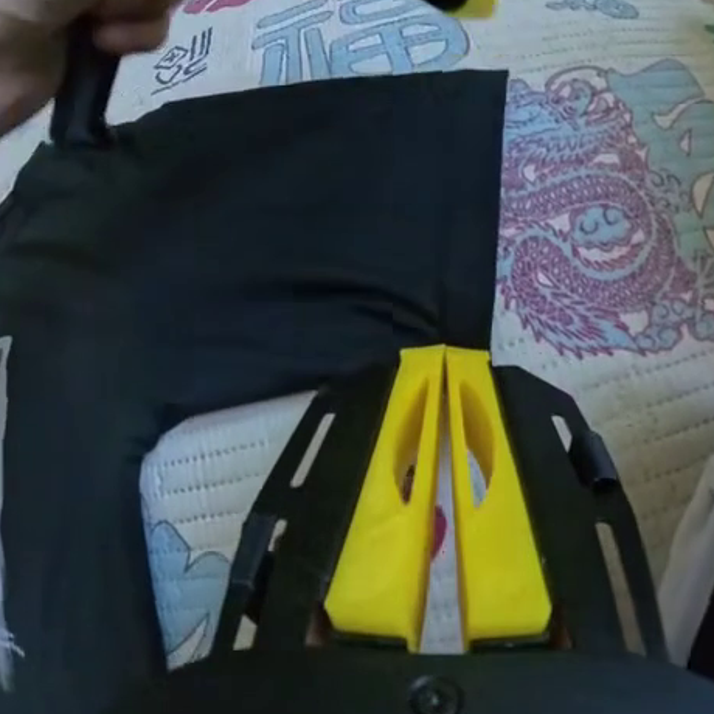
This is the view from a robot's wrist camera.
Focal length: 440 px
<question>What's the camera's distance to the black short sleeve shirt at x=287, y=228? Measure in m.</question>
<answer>Approximately 0.255 meters.</answer>
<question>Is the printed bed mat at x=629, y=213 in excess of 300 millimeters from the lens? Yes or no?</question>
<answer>No.</answer>
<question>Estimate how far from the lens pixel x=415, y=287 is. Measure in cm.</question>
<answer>Roughly 22.2 centimeters.</answer>
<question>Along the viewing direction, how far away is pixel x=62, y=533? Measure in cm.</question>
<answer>Approximately 26.0 centimeters.</answer>
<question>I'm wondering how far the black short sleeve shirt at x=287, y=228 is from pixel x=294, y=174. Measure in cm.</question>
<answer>4.1 centimeters</answer>
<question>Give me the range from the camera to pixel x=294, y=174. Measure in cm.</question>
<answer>About 26.7 centimeters from the camera.</answer>
